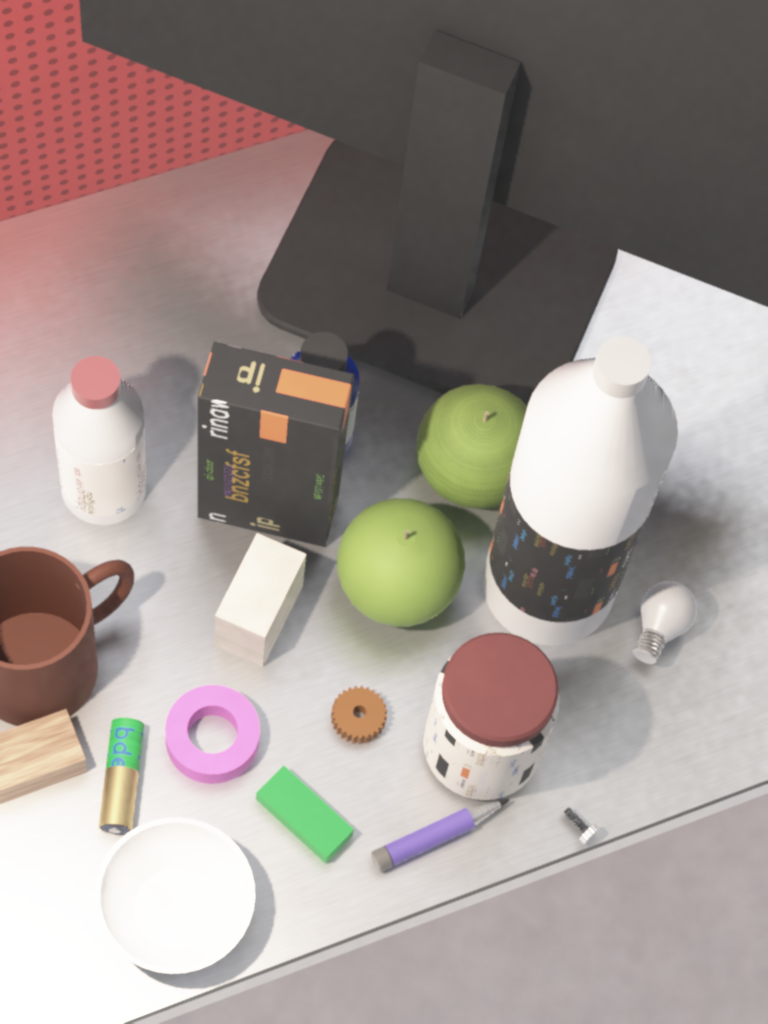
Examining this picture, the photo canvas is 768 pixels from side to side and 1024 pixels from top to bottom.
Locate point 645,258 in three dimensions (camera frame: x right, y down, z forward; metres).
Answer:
(0.169, -0.164, 1.572)

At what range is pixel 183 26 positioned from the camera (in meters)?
1.552

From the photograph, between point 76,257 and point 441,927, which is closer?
point 76,257

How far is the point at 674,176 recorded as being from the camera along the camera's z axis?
4.865 feet

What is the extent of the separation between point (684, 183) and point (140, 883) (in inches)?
21.39

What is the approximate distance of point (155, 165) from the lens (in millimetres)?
1906

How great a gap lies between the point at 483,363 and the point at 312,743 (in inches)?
11.64

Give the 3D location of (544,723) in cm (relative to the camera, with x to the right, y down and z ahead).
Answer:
(9.6, 12.6, 145.2)

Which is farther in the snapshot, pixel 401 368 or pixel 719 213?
pixel 401 368

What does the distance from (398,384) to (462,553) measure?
162 millimetres

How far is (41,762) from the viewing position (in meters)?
1.507

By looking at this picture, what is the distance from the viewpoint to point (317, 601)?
5.225 ft

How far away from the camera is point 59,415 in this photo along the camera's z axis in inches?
59.36

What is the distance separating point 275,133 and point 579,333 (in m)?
0.380

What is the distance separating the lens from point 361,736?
60.76 inches

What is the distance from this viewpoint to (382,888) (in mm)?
1515

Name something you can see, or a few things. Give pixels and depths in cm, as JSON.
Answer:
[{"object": "bulb", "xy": [664, 618], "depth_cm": 157.1}, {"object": "jar", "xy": [491, 716], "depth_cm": 144.9}]

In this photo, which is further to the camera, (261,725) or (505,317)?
(505,317)
